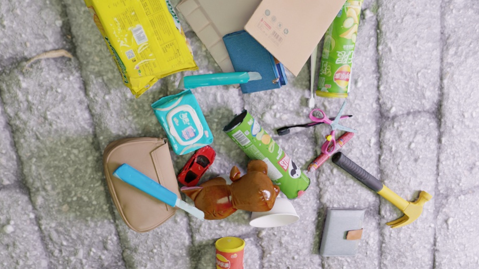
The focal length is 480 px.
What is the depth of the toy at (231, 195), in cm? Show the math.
Edge pixels: (187, 197), (266, 164)
Physical size: about 19.0 cm
Apparent size = sqrt((266 - 187)^2 + (197 - 164)^2) = 86 px
Distance = focal length * physical size / apparent size = 480 * 19.0 / 86 = 106.0 cm
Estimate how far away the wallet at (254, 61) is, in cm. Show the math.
Edge pixels: (242, 30), (264, 90)
Physical size: about 13.3 cm
Apparent size = sqrt((264 - 242)^2 + (90 - 30)^2) = 64 px
Distance = focal length * physical size / apparent size = 480 * 13.3 / 64 = 99.8 cm
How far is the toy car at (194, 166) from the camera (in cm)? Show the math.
Edge pixels: (210, 146), (183, 185)
Physical size: about 10.9 cm
Apparent size = sqrt((210 - 183)^2 + (185 - 146)^2) = 47 px
Distance = focal length * physical size / apparent size = 480 * 10.9 / 47 = 111.3 cm
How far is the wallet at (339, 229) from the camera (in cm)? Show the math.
Edge pixels: (341, 208), (341, 256)
Physical size: about 12.2 cm
Apparent size = 256 - 208 = 48 px
Distance = focal length * physical size / apparent size = 480 * 12.2 / 48 = 122.0 cm
